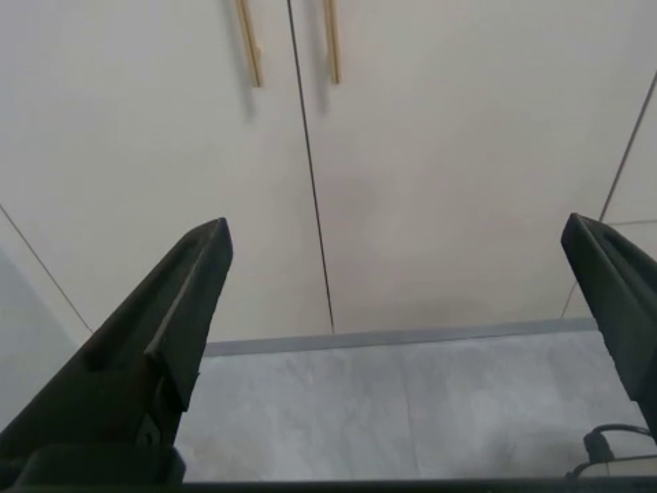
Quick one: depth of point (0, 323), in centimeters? Around 63.9 centimeters.
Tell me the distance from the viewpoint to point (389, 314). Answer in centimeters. It's roughly 77.4 centimeters from the lens.
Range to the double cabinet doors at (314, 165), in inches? Around 22.4 inches.
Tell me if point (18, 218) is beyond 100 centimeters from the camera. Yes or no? no
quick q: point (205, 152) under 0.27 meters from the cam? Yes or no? no
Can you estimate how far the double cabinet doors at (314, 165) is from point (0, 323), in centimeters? The distance is about 47.8 centimeters.
